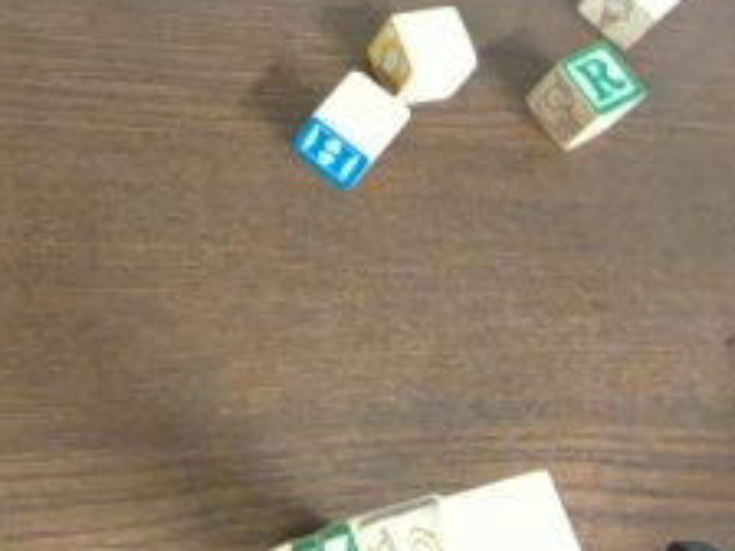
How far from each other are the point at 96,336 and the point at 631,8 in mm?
292

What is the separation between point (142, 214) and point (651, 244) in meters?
0.23

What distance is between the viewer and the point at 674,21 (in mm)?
562

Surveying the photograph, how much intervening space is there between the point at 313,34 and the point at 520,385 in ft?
0.59

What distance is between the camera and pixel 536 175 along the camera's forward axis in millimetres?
500

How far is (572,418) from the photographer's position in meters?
0.46

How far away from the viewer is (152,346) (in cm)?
40.9

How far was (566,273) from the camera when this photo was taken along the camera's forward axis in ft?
1.59

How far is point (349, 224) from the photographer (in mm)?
458

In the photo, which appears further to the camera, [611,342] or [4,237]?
[611,342]

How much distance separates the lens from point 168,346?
1.348ft

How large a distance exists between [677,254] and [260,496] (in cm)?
22.2

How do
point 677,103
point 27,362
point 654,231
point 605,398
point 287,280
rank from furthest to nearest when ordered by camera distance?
point 677,103 > point 654,231 > point 605,398 > point 287,280 > point 27,362

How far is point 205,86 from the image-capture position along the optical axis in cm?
46.0

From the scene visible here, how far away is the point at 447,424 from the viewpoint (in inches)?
17.28

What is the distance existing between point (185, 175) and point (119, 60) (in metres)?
0.06

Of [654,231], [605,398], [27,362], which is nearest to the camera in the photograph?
[27,362]

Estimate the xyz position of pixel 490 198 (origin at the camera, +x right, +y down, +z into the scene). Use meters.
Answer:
(0.051, -0.034, 0.487)

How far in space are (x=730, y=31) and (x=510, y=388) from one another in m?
0.24

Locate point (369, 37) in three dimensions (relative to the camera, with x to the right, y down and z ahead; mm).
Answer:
(-1, -110, 499)

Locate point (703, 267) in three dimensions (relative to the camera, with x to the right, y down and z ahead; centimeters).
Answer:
(14.2, -0.4, 50.9)

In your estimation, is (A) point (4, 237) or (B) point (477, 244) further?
(B) point (477, 244)

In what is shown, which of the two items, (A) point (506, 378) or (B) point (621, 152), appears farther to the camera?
(B) point (621, 152)
